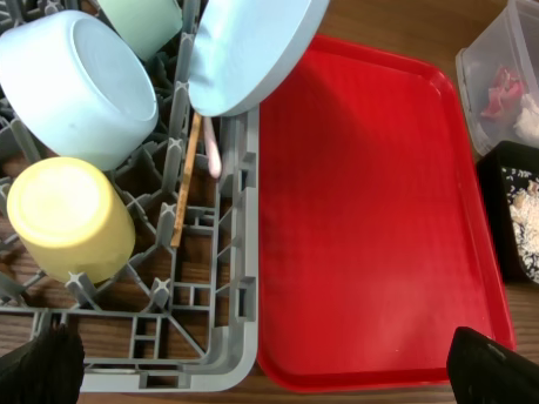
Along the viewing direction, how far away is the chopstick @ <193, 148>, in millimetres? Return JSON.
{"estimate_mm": 344}
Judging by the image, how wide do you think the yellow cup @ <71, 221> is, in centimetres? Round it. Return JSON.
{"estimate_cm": 6}
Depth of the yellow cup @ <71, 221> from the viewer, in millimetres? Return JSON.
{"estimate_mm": 216}
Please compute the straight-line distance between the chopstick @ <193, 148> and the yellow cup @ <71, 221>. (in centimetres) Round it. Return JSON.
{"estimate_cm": 15}
